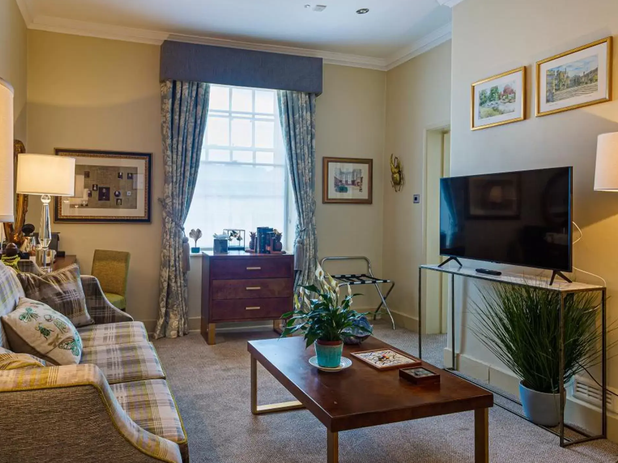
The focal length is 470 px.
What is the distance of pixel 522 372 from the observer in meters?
3.01

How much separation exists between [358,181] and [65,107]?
10.4 ft

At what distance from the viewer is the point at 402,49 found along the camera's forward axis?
5107 mm

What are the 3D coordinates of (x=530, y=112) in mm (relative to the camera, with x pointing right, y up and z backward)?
(1420, 777, -3244)

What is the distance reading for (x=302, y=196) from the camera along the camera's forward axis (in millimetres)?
5038

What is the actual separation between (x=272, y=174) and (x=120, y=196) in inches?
64.8

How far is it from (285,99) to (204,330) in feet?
8.27

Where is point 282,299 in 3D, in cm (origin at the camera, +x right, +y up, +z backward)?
(-27, -66, -466)

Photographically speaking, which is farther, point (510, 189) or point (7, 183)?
point (510, 189)

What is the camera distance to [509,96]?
3350 mm

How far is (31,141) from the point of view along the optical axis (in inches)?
160

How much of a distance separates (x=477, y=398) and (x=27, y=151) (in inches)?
158

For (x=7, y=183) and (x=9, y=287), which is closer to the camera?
(x=7, y=183)

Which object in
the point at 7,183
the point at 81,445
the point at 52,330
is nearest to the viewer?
the point at 7,183

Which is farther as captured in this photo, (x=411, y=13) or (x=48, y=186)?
(x=411, y=13)

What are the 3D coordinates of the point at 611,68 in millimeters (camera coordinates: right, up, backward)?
(1626, 895, -2768)

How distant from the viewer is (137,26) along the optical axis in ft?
14.0

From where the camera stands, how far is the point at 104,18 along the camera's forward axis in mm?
4059

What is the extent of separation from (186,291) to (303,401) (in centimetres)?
275

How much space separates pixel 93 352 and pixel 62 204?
2346 millimetres

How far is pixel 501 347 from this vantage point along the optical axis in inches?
136

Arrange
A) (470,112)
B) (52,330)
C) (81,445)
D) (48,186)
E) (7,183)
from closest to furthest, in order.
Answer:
(7,183)
(81,445)
(52,330)
(48,186)
(470,112)

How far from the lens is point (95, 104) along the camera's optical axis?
4267mm
